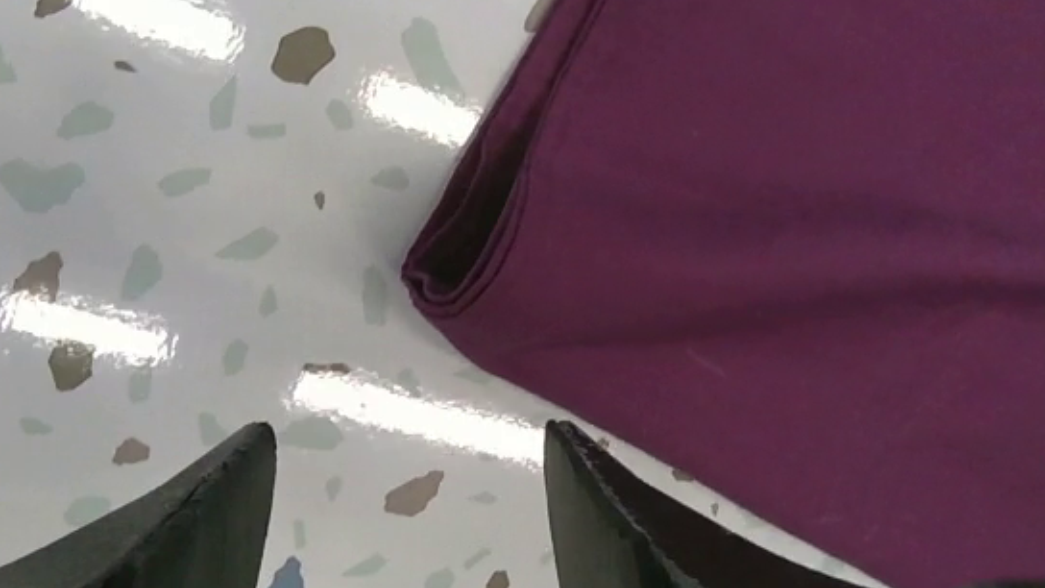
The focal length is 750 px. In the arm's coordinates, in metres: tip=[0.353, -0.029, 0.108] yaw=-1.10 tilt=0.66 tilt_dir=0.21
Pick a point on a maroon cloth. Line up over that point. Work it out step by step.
Maroon cloth: at (740, 223)
Where the gripper would land: (364, 326)
Offset right in the image ≈ 0.129 m
Offset up in the image ≈ 0.031 m
Image right, in the arm's axes = (cos(yaw), sin(yaw)) = (cos(-1.10), sin(-1.10)) = (0.454, -0.891)
Image up, in the arm's axes = (-sin(yaw), cos(yaw)) = (0.891, 0.454)
Move = offset right × image right + offset up × image up = 0.129 × (0.454, -0.891) + 0.031 × (0.891, 0.454) = (0.086, -0.101) m
Target = tip + move = (0.353, -0.029) + (0.086, -0.101) = (0.439, -0.130) m
Length of the move = √(0.086² + (-0.101)²) = 0.133 m
Already lined up (within 0.02 m)? 0.133 ≥ 0.02, so no
